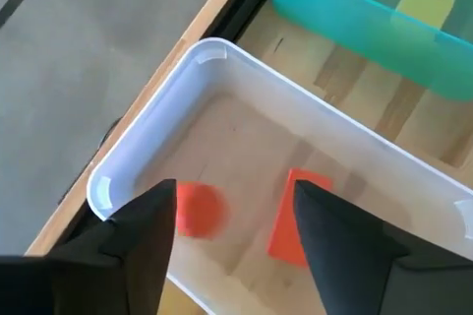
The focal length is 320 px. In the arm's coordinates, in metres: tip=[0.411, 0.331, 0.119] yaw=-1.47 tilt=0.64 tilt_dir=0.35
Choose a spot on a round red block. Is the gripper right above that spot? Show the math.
Round red block: pixel (201, 206)
Where the gripper would land: (259, 213)
Gap right in the picture ≈ -0.042 m
Gap up in the picture ≈ 0.006 m
Picture right, in the arm's axes = (cos(yaw), sin(yaw)) = (cos(-1.47), sin(-1.47)) = (0.101, -0.995)
Picture up, in the arm's axes = (-sin(yaw), cos(yaw)) = (0.995, 0.101)
Move = gap right * picture right + gap up * picture up = -0.042 * (0.101, -0.995) + 0.006 * (0.995, 0.101) = (0.002, 0.042) m
Goal = tip + move = (0.411, 0.331) + (0.002, 0.042) = (0.413, 0.373) m
Distance to move = sqrt(0.002^2 + 0.042^2) = 0.042 m
Lined up (within 0.02 m)? 0.042 >= 0.02, so no
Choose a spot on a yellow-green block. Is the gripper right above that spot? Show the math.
Yellow-green block: pixel (427, 5)
Where the gripper would land: (259, 213)
Gap right in the picture ≈ 0.118 m
Gap up in the picture ≈ 0.130 m
Picture right, in the arm's axes = (cos(yaw), sin(yaw)) = (cos(-1.47), sin(-1.47)) = (0.101, -0.995)
Picture up, in the arm's axes = (-sin(yaw), cos(yaw)) = (0.995, 0.101)
Move = gap right * picture right + gap up * picture up = 0.118 * (0.101, -0.995) + 0.130 * (0.995, 0.101) = (0.141, -0.104) m
Goal = tip + move = (0.411, 0.331) + (0.141, -0.104) = (0.552, 0.227) m
Distance to move = sqrt(0.141^2 + (-0.104)^2) = 0.175 m
Lined up (within 0.02 m)? 0.175 >= 0.02, so no
